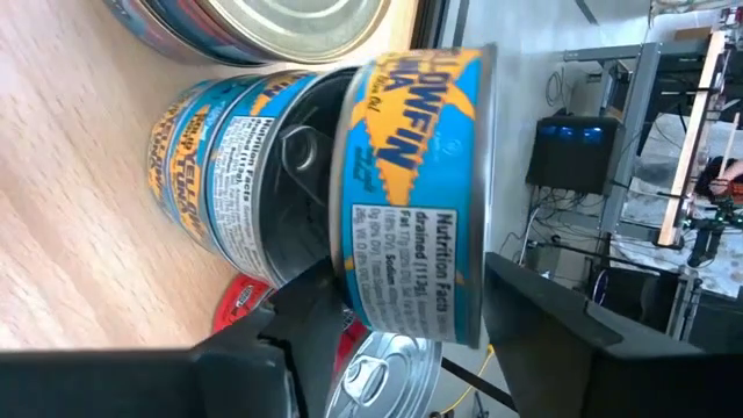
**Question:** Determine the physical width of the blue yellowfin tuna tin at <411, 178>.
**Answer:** About 35 mm.

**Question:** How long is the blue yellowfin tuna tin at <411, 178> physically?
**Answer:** About 73 mm.

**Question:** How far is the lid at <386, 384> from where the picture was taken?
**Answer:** About 170 mm.

